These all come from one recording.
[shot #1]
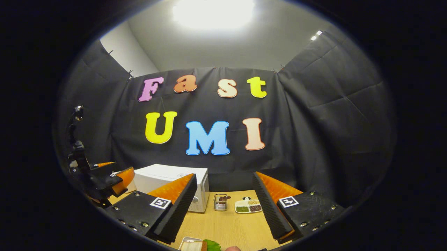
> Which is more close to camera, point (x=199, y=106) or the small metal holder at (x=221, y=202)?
small metal holder at (x=221, y=202)
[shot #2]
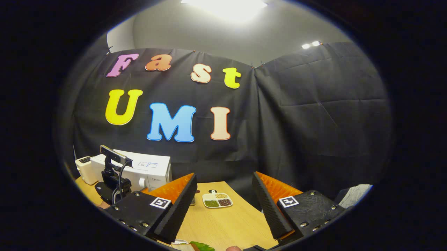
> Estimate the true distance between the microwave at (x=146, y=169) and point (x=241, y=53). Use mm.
1703
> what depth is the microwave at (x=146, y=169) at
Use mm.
363
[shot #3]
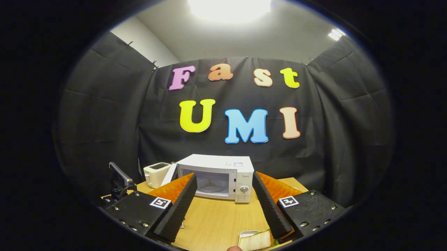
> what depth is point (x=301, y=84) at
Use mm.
852
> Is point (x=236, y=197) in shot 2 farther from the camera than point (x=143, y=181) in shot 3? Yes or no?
No.
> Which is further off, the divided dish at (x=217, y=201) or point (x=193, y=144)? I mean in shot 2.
point (x=193, y=144)
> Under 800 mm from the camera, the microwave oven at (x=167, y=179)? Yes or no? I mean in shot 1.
Yes.
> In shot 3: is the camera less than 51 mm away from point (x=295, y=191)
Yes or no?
No.
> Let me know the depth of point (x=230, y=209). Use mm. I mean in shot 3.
406
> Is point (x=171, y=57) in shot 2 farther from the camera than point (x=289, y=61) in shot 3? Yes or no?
No.
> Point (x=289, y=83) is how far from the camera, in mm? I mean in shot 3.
874
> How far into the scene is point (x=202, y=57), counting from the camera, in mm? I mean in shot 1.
2046
